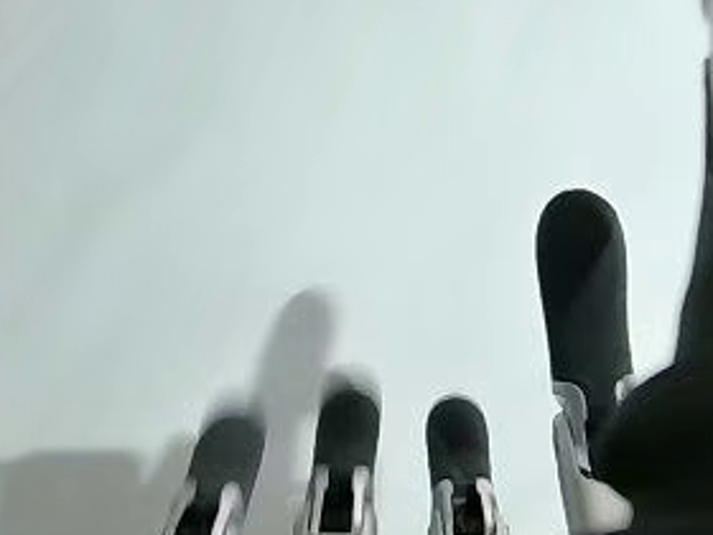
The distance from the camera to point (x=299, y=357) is 191 millimetres.
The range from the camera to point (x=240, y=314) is 192 millimetres.
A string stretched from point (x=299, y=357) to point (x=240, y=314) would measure 18 millimetres.
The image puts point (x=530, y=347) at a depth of 211 millimetres.
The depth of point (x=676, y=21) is 305 millimetres.
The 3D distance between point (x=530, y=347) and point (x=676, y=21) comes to 172 millimetres.
